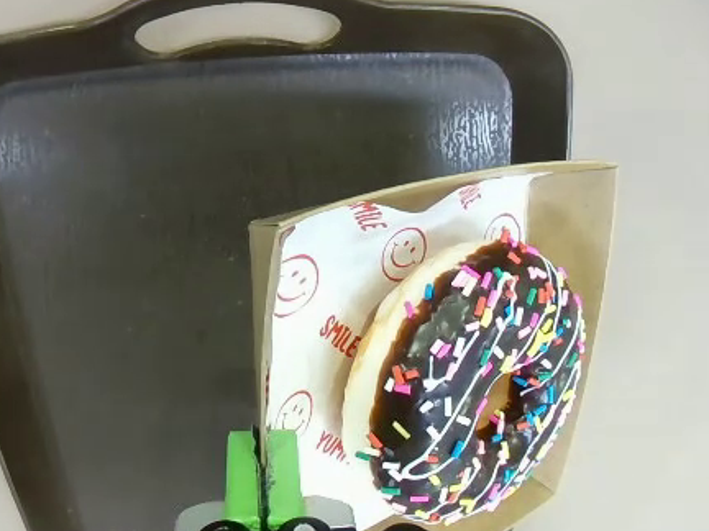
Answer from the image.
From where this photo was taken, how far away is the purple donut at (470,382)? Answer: 0.165 m
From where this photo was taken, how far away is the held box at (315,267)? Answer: 0.148 m
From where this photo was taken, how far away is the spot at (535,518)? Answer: 0.380 m
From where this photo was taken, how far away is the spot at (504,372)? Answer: 0.174 m
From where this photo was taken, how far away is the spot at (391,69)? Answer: 0.261 m
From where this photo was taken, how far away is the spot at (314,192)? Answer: 0.273 m
